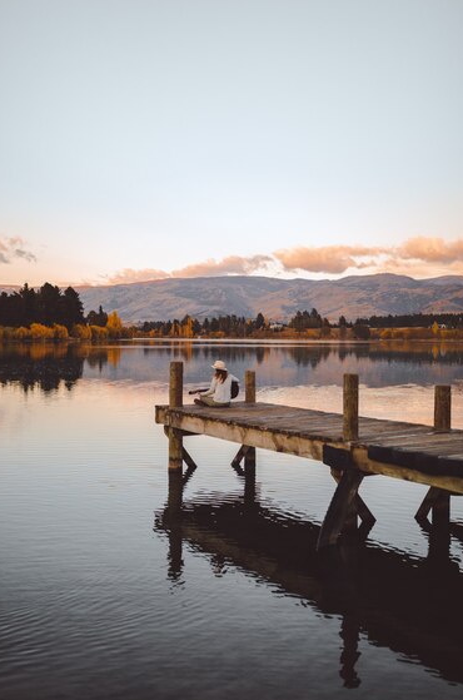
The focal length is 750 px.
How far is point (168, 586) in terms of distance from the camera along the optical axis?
13.5 meters

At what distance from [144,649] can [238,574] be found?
3.88 meters

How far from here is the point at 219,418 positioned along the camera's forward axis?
816 inches

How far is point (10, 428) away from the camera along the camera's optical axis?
3415 centimetres

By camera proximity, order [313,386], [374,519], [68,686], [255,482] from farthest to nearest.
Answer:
[313,386] → [255,482] → [374,519] → [68,686]

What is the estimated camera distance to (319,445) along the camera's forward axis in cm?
1695

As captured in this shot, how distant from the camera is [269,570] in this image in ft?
48.7

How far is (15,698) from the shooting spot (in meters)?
9.39

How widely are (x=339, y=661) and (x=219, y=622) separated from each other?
2094 mm

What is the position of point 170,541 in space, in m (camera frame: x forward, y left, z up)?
(16.69, 1.34, -4.23)

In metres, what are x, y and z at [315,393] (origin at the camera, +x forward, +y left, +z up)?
(55.15, -6.17, -3.21)

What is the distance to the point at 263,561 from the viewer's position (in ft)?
50.6

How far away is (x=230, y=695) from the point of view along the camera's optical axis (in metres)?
9.58

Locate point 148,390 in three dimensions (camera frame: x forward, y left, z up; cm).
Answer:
(5582, 616, -298)

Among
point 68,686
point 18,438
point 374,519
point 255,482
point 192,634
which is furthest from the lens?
point 18,438

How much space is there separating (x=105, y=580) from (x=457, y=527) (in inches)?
348

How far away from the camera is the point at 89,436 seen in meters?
32.5

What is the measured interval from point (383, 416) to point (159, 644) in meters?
30.2

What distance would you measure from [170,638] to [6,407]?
33.0m

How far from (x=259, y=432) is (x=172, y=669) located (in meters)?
8.94

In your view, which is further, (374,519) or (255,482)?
(255,482)

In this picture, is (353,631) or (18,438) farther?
(18,438)

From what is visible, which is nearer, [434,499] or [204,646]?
[204,646]
